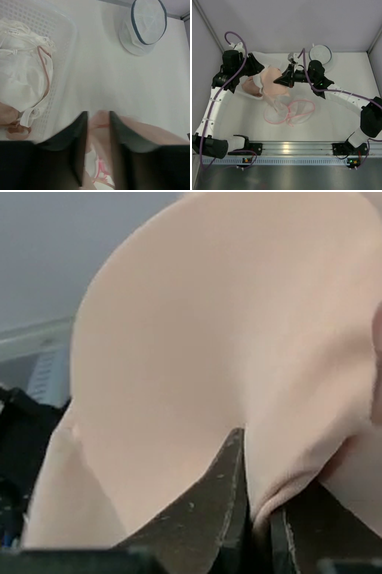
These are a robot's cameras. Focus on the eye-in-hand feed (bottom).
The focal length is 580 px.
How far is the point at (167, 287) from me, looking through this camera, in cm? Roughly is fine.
Around 14 centimeters.
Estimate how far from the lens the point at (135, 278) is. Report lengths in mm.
Around 144 millimeters.
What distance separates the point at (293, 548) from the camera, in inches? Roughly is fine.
Around 3 inches.
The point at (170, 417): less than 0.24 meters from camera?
Yes.
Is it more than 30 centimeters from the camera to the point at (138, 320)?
No.
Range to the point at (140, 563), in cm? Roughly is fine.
Around 4 centimeters.
